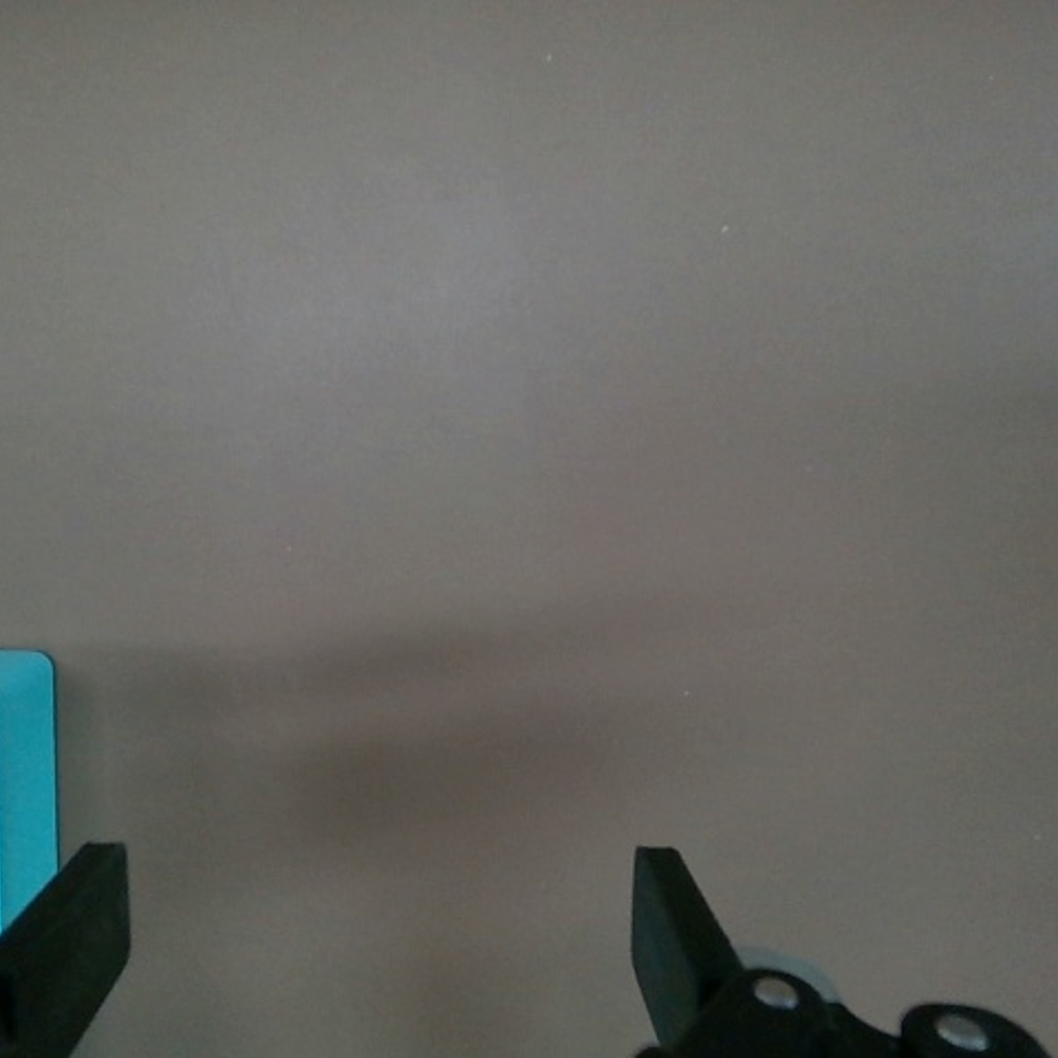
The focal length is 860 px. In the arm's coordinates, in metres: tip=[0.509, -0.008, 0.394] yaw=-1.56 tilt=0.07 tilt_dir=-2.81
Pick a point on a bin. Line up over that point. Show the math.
Bin: pixel (25, 730)
Spot straight below the gripper: (410, 543)
Error right in the image: about -0.222 m
Error up in the image: about -0.092 m
Image right, in the arm's axes = (cos(yaw), sin(yaw)) = (cos(-1.56), sin(-1.56)) = (0.011, -1.000)
Image up, in the arm's axes = (-sin(yaw), cos(yaw)) = (1.000, 0.011)
Move = error right * image right + error up * image up = -0.222 * (0.011, -1.000) + (-0.092) * (1.000, 0.011) = (-0.094, 0.221) m
New position = tip + move = (0.509, -0.008) + (-0.094, 0.221) = (0.415, 0.213) m
Length of the move = sqrt((-0.094)^2 + 0.221^2) = 0.240 m
Lined up before the move (within 0.02 m)? 0.240 >= 0.02, so no
